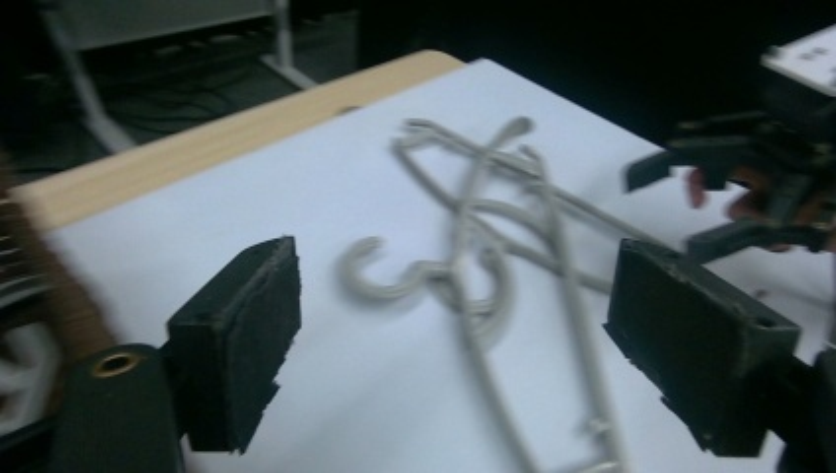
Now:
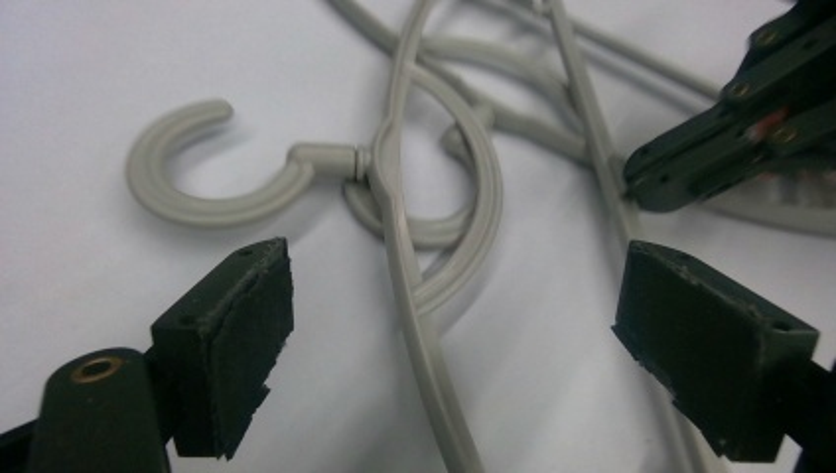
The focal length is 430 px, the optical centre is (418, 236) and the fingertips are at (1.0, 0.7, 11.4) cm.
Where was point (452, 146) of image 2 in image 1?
[486, 263]
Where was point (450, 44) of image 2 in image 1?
[485, 201]
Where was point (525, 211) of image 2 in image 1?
[526, 298]
